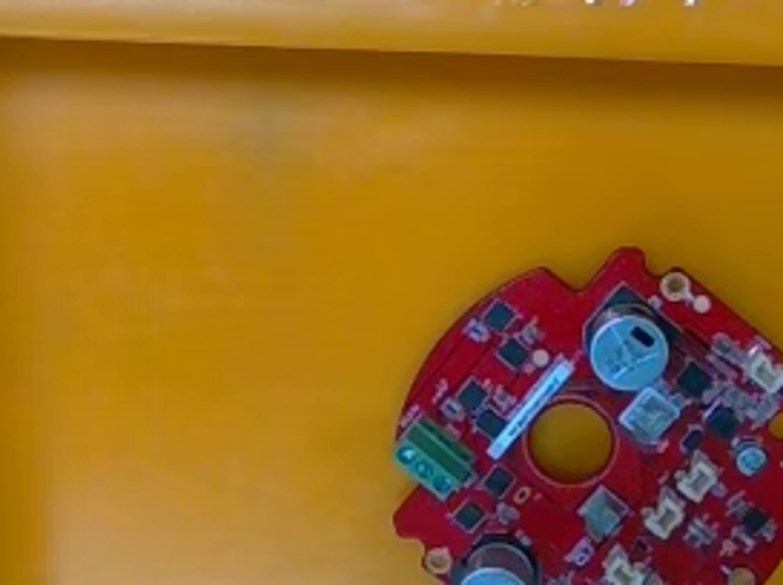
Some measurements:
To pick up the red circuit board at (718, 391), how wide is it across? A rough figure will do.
Roughly 9 cm.

